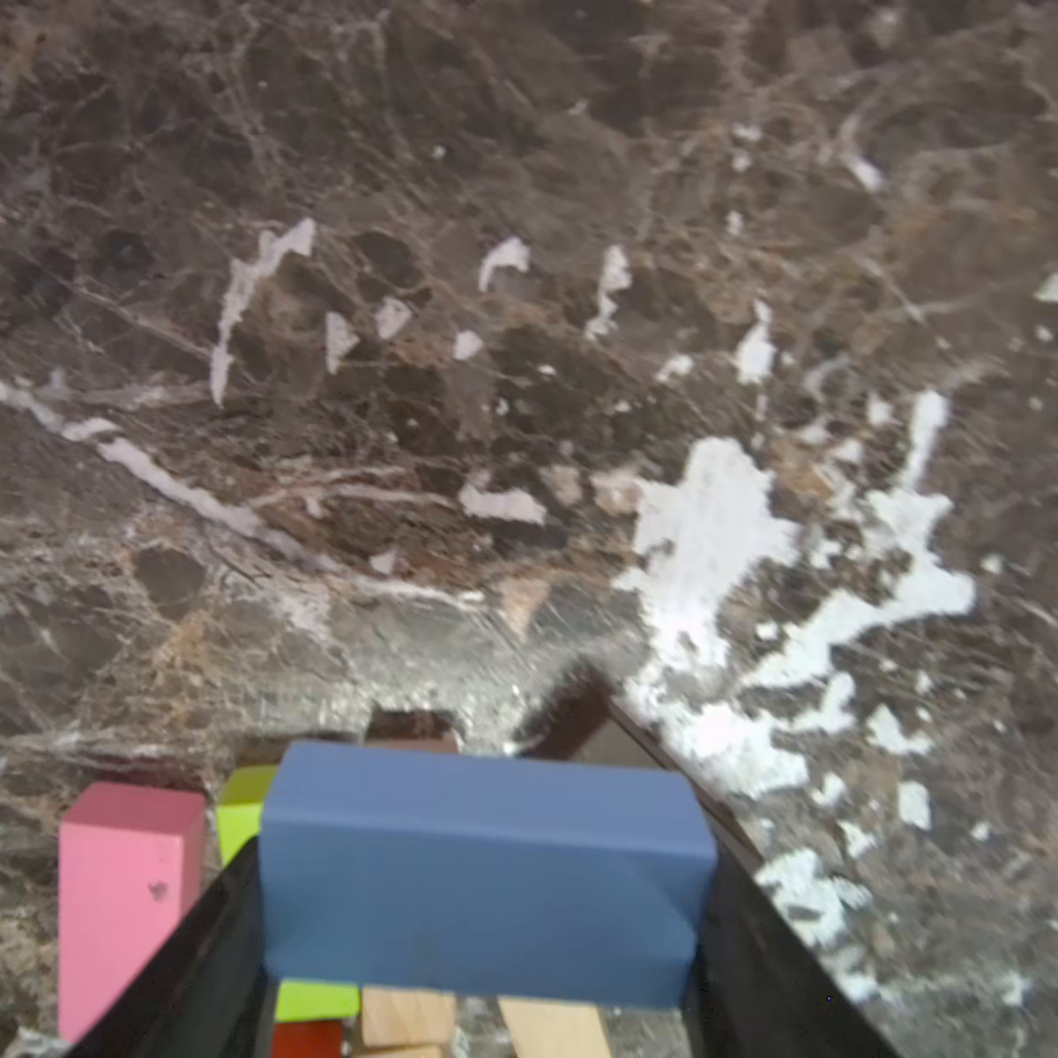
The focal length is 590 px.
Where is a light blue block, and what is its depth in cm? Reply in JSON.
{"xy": [475, 875], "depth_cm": 8.0}
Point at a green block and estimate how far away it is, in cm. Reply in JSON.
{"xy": [311, 1001], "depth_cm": 15.0}
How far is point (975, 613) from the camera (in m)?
0.154
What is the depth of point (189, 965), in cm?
6.5
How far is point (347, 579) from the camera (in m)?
0.143
